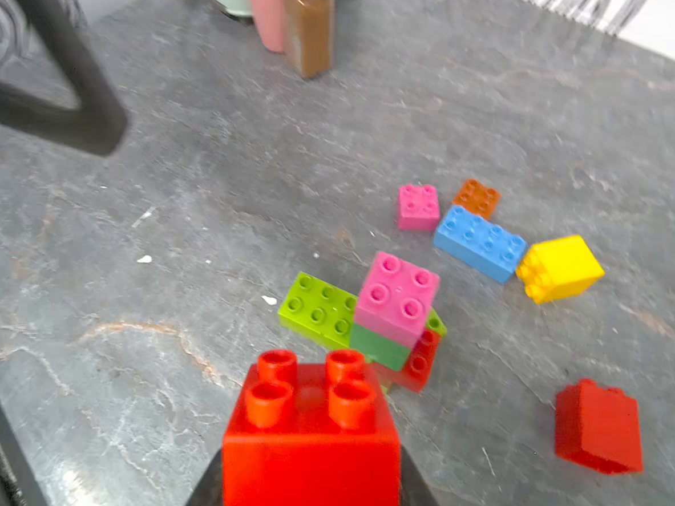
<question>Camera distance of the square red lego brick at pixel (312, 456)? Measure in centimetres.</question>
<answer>6.9 centimetres</answer>
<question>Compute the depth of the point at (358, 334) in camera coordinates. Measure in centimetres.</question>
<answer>20.5 centimetres</answer>
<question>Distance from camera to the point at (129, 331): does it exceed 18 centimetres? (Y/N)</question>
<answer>Y</answer>
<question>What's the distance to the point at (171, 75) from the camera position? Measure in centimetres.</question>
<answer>44.3 centimetres</answer>
